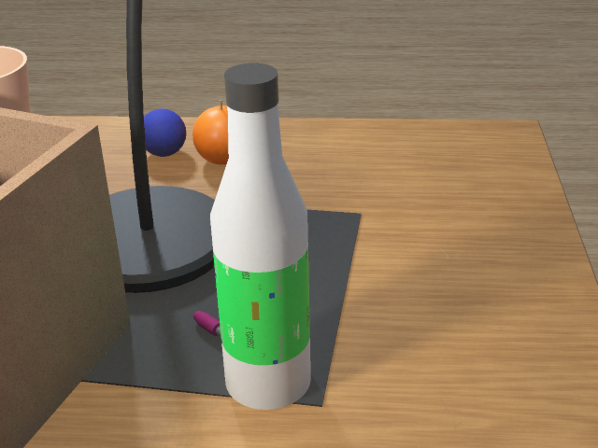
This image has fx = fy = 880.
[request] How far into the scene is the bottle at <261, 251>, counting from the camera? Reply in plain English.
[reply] The camera is 52.1 cm from the bottle at <261, 251>.
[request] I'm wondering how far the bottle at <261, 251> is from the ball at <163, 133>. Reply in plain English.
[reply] approx 37.7 cm
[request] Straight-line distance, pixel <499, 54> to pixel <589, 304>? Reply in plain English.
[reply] My estimate is 235.0 cm.
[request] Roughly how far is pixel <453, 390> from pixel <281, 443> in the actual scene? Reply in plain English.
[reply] About 12.7 cm apart.
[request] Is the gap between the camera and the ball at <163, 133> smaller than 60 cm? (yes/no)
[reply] no
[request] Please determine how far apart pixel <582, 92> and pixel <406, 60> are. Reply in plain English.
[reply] Around 57.2 cm.
